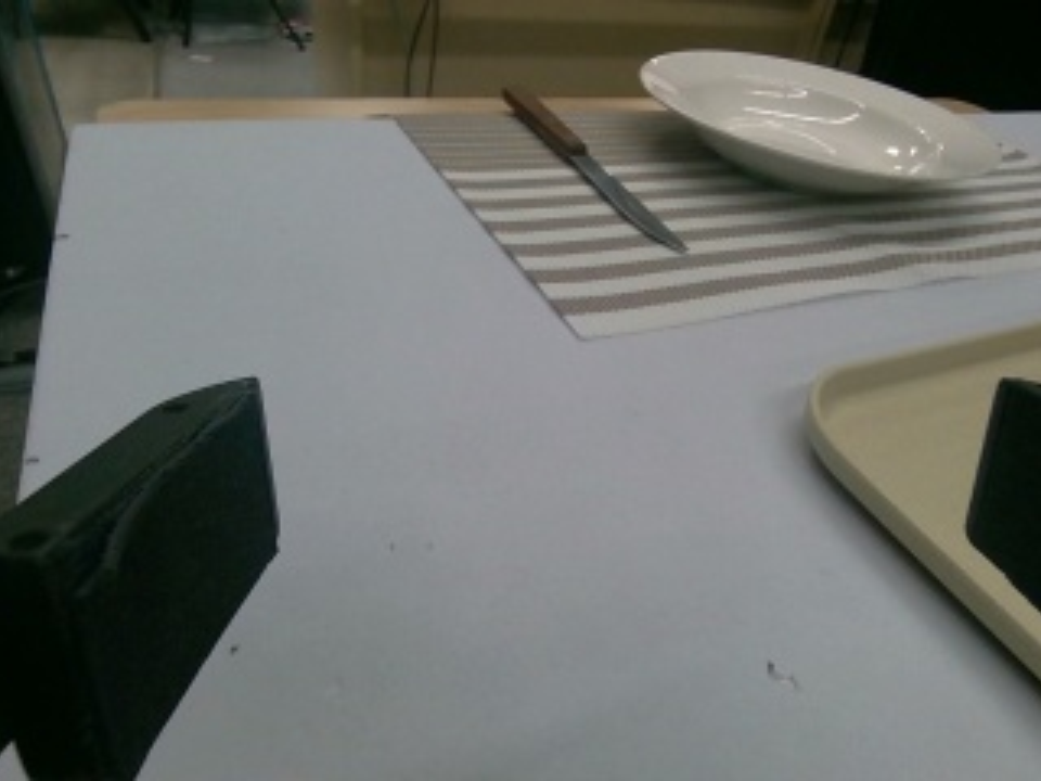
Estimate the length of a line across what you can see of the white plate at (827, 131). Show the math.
Actual size ≈ 19.2 cm
Opposite edges: (644, 85), (988, 171)
Apparent size = √((988 − 644)² + (171 − 85)²) = 355 px
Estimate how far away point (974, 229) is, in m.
0.399
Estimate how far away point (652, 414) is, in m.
0.228
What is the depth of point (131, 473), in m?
0.065
